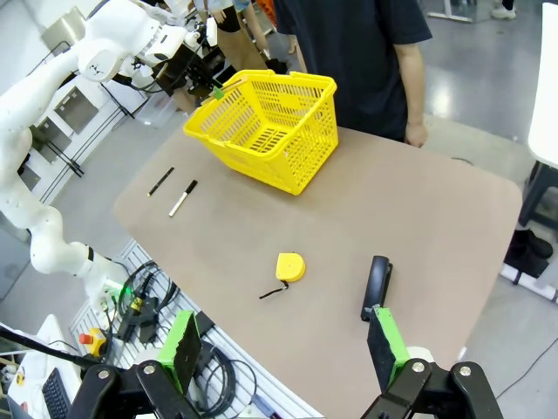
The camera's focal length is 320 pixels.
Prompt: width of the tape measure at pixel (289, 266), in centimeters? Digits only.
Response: 6.2

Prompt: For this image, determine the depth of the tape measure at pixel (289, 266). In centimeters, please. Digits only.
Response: 64.1

